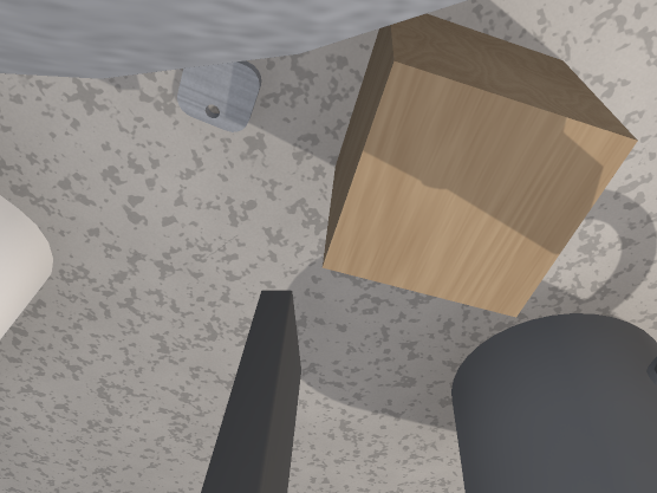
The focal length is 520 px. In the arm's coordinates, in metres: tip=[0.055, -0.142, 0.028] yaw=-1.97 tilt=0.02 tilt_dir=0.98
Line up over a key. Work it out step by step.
Key: at (220, 92)
Where the gripper would land: (464, 249)
Gap right in the picture: about -0.062 m
Gap up in the picture: about 0.018 m
Picture right, in the arm's axes = (cos(yaw), sin(yaw)) = (cos(-1.97), sin(-1.97)) = (-0.389, -0.921)
Picture up, in the arm's axes = (-sin(yaw), cos(yaw)) = (0.921, -0.389)
Move = gap right * picture right + gap up * picture up = -0.062 * (-0.389, -0.921) + 0.018 * (0.921, -0.389) = (0.041, 0.050) m
Goal = tip + move = (0.055, -0.142) + (0.041, 0.050) = (0.096, -0.092) m
Length of the move = sqrt(0.041^2 + 0.050^2) = 0.065 m
Lined up to begin with (within 0.02 m)? 0.065 >= 0.02, so no
